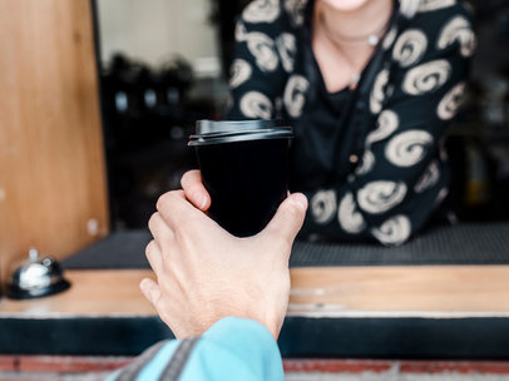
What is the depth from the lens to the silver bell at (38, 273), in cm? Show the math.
Edges: (7, 285), (70, 285)
Physical size across the line of sight ≈ 11.4 cm
Apparent size = 70 - 7 = 63 px
Focal length ≈ 610 px
Distance = focal length * physical size / apparent size = 610 * 11.4 / 63 = 110.4 cm
